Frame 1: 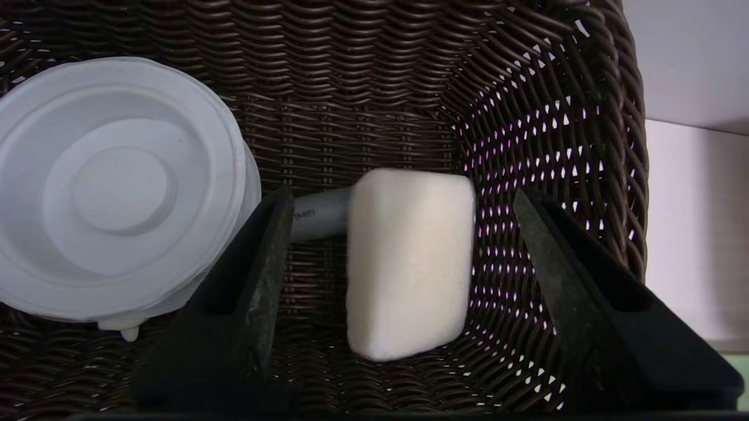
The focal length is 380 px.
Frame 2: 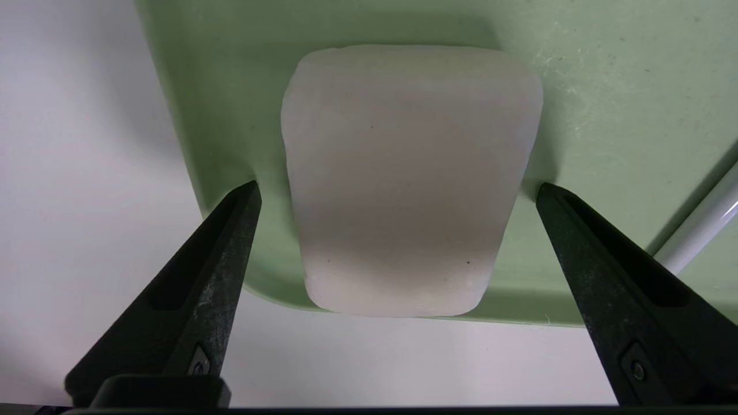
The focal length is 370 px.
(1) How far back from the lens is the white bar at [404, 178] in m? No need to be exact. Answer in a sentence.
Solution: The white bar at [404, 178] sits about 0.09 metres away.
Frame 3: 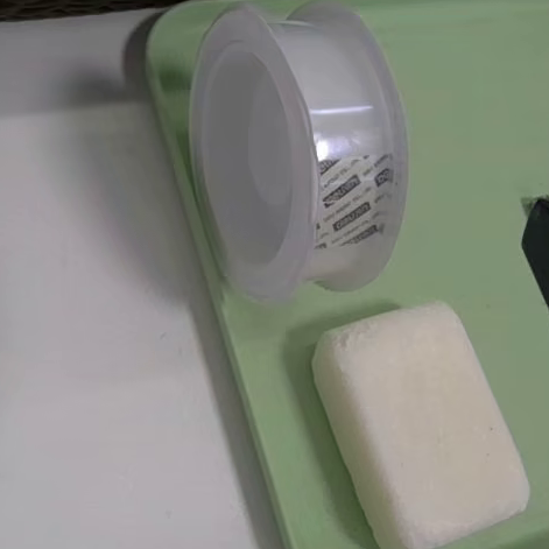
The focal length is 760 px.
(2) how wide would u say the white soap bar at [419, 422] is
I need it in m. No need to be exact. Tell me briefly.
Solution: roughly 0.06 metres
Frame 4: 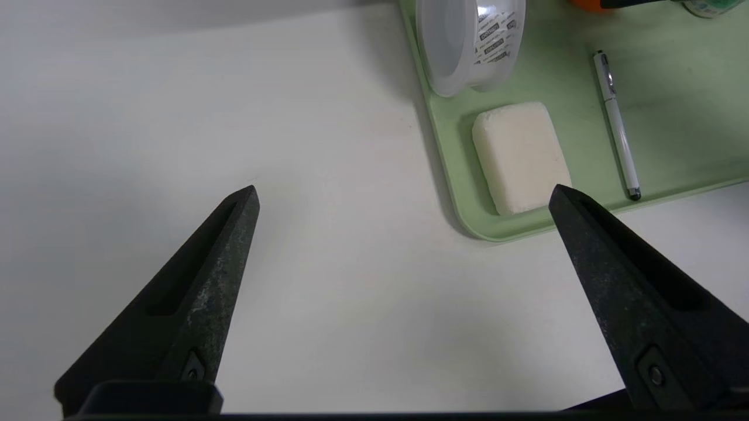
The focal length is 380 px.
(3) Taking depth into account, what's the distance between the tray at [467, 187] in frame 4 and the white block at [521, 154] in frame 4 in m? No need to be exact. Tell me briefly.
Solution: roughly 0.05 metres
